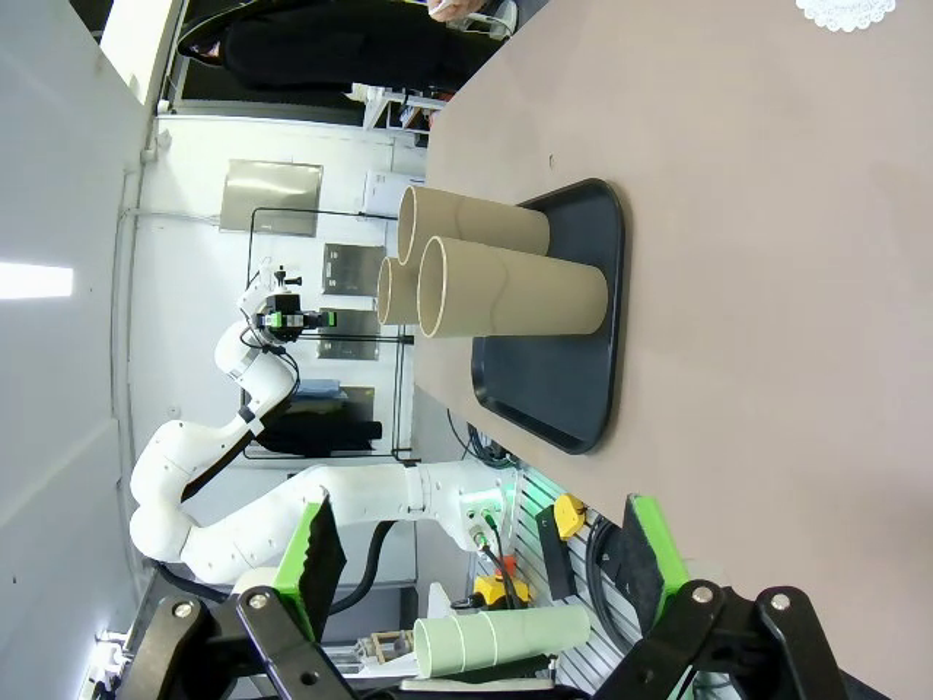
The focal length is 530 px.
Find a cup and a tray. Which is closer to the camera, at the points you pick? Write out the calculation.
Cup: pixel (429, 212), depth: about 50.9 cm
Tray: pixel (548, 385), depth: about 56.6 cm
Depths: 50.9 < 56.6
Closer to the camera: cup
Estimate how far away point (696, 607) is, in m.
0.086
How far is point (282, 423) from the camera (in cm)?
405.4
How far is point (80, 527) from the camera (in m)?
2.668
